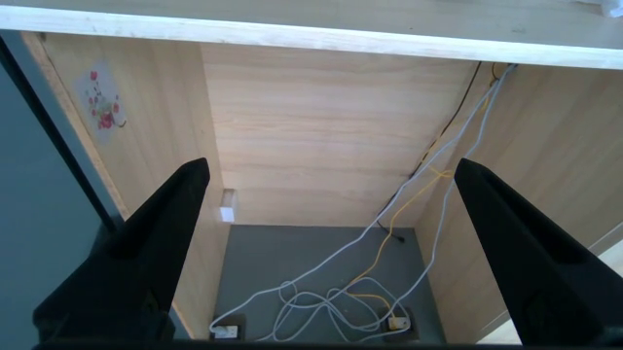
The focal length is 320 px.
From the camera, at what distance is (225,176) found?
104.6cm

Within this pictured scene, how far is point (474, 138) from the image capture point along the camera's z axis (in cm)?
92.6

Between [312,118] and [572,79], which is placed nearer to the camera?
[572,79]

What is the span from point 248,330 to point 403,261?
1.925 feet

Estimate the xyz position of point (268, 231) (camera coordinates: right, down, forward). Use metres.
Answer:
(-0.167, 0.166, 1.228)

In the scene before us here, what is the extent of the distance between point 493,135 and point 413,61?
0.933 ft

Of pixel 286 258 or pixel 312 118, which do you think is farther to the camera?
pixel 286 258

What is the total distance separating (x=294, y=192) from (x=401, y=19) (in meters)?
0.889

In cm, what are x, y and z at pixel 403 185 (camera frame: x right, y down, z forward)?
(31.0, -0.8, 112.2)

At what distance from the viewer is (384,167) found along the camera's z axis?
3.491ft

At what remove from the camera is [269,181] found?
3.532 ft

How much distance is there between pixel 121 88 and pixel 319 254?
92.2 centimetres

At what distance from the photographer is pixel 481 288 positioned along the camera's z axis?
0.899m

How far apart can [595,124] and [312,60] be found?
1.897ft

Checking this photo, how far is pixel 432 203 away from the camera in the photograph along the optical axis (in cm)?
115.1

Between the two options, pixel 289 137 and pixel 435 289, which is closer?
pixel 289 137

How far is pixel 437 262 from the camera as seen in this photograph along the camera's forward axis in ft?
3.696

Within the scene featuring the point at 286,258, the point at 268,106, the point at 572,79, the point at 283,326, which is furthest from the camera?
the point at 286,258

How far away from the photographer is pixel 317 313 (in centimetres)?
106.9

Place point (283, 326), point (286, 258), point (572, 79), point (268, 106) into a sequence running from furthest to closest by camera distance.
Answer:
point (286, 258) → point (283, 326) → point (268, 106) → point (572, 79)

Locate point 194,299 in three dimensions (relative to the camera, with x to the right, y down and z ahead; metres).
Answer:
(-0.287, 0.271, 0.796)

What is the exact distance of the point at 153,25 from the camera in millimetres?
239

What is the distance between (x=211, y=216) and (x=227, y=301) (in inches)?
12.53
